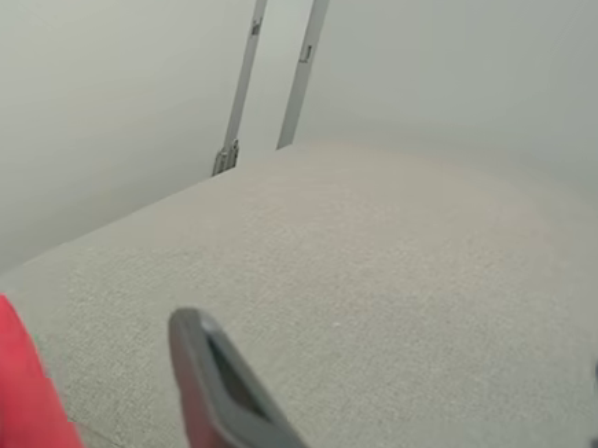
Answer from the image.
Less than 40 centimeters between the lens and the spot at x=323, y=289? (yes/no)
no
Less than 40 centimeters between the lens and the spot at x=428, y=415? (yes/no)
no
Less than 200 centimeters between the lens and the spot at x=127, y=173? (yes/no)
yes
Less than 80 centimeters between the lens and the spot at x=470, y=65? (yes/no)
no
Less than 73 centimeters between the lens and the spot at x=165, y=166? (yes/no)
no
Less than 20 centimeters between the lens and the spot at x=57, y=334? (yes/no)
no
